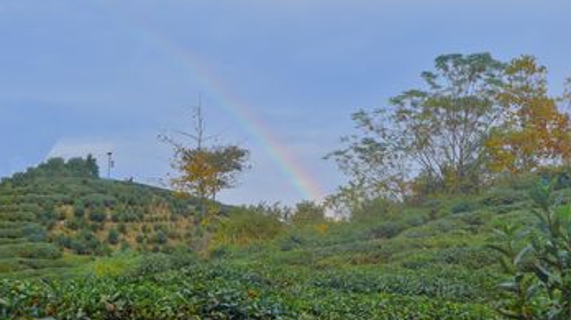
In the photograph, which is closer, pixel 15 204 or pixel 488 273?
pixel 488 273

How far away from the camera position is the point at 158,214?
88.6ft

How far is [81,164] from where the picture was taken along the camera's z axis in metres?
36.9

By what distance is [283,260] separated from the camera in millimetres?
9583

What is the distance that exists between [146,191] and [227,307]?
3010cm

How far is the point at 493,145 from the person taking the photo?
20018 millimetres

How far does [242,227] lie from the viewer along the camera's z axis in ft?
53.8

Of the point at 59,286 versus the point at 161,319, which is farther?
the point at 59,286

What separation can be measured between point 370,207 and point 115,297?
17.1 metres

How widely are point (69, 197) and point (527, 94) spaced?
17001 mm

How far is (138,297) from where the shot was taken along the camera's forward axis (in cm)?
292

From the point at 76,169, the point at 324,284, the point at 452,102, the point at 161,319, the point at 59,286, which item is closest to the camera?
the point at 161,319

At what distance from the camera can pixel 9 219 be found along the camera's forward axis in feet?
71.5

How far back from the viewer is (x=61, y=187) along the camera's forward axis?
28.9 metres

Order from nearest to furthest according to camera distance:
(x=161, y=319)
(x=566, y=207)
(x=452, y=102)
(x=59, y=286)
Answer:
1. (x=566, y=207)
2. (x=161, y=319)
3. (x=59, y=286)
4. (x=452, y=102)

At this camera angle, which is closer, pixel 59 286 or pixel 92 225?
pixel 59 286

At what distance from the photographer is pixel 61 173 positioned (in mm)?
34345

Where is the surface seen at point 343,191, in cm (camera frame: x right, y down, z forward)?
(184, 97, 2169)

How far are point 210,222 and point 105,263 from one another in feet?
33.1

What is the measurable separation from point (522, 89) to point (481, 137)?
1.98 m

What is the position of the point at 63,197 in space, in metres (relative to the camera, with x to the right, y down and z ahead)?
(-8.31, 1.40, 26.62)

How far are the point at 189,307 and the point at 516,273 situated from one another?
4.48 ft

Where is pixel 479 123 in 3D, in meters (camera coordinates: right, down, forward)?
(5.95, -1.10, 20.82)
